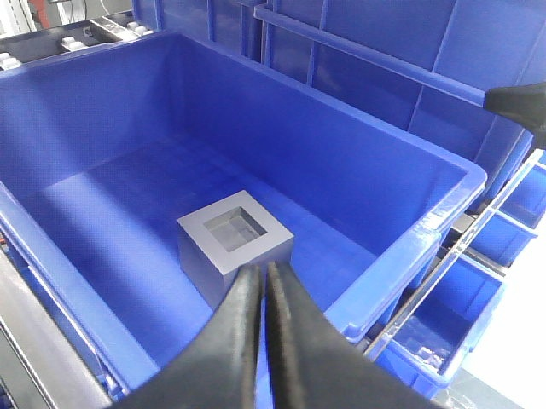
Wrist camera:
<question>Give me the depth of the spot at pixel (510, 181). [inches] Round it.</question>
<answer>24 in</answer>
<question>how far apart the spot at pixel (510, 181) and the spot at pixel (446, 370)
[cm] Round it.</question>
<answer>47 cm</answer>
